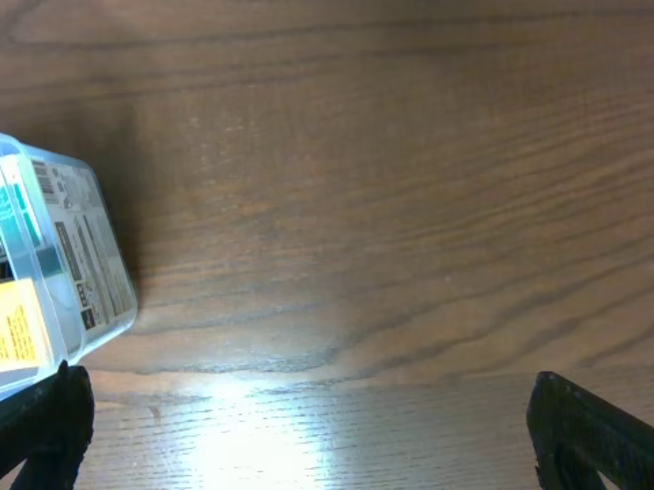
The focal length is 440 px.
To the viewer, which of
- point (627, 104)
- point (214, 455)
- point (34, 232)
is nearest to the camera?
point (34, 232)

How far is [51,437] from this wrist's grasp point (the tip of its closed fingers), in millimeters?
50

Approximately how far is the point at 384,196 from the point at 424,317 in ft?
0.246

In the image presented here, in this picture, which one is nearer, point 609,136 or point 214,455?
point 609,136

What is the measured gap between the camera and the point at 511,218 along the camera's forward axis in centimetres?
25.6

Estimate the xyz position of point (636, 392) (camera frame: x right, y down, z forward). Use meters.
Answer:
(0.178, 0.085, 0.259)

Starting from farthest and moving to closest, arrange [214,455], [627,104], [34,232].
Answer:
1. [214,455]
2. [627,104]
3. [34,232]

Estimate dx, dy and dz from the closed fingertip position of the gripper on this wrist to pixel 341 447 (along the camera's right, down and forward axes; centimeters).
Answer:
(1.3, 8.9, 17.6)

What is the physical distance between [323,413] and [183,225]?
0.143 m

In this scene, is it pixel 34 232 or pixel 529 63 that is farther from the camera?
pixel 529 63

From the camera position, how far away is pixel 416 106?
0.836 ft

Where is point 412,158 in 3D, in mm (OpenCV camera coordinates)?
(49, -50, 257)

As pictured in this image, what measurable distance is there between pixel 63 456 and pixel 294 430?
20.5 cm

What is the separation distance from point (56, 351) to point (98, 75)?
0.170m

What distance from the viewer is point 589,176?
25.2 cm

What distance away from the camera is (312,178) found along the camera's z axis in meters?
0.261

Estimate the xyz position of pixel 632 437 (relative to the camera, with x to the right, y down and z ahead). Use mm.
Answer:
(47, 30, 69)

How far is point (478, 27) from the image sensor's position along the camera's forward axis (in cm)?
25.0

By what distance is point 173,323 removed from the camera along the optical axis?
10.68 inches

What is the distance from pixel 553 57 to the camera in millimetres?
249

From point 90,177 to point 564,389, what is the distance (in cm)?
26.5

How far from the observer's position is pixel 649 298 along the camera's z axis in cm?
25.5

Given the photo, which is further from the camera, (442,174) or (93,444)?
(93,444)

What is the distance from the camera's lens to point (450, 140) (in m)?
0.255

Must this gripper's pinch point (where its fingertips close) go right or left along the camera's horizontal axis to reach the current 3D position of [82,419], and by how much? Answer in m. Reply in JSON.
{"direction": "left", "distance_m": 0.047}

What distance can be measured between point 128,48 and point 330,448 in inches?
10.76

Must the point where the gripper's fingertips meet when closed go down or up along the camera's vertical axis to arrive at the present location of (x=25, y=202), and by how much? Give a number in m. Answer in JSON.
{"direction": "up", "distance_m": 0.054}
